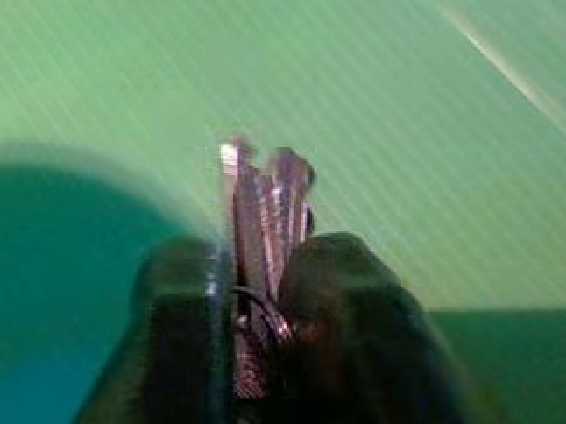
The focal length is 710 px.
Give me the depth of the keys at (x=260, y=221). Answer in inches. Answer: 4 inches
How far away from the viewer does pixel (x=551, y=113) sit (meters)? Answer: 0.11 meters
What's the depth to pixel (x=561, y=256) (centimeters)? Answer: 10 centimeters
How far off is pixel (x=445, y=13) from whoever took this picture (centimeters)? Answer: 12 centimeters
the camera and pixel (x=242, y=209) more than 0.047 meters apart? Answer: Yes
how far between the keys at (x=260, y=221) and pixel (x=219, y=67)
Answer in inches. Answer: 1 inch
